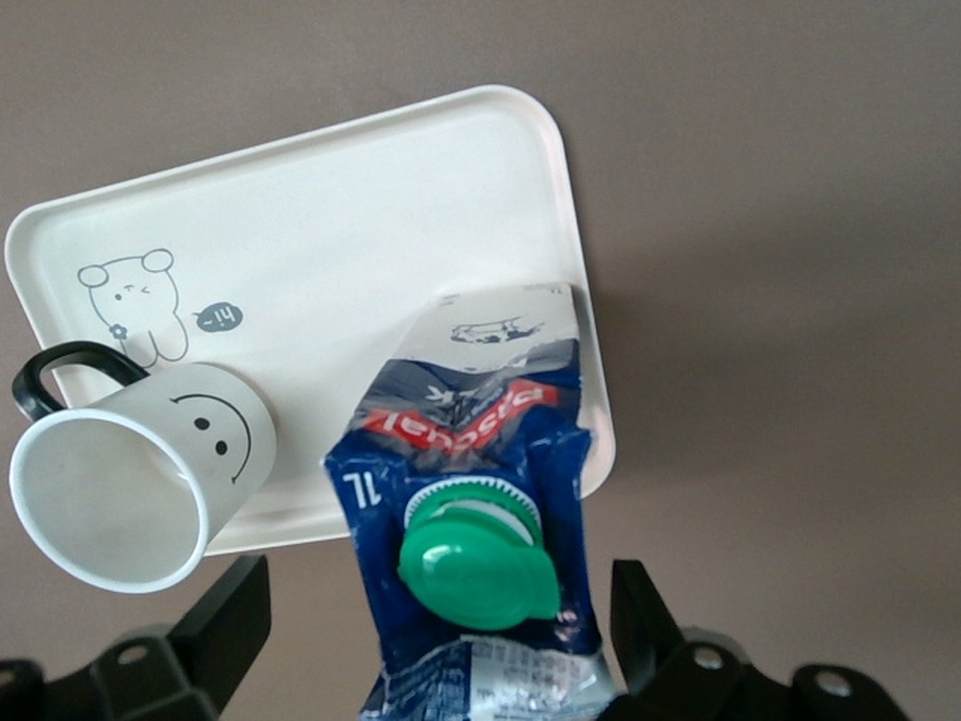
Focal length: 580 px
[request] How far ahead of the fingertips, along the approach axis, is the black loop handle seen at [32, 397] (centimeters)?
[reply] 11.1 centimeters
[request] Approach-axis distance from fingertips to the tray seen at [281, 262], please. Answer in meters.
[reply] 0.162 meters
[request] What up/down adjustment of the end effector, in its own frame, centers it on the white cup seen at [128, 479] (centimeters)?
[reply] down: 2.2 centimeters
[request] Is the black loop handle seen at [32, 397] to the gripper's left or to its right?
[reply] left
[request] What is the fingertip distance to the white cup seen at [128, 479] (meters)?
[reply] 0.238 meters
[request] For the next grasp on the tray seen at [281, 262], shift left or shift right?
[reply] left
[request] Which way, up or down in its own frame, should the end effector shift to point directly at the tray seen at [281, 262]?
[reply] up
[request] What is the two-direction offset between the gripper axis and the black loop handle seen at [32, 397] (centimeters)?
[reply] left: 20.0 centimeters, up: 3.1 centimeters
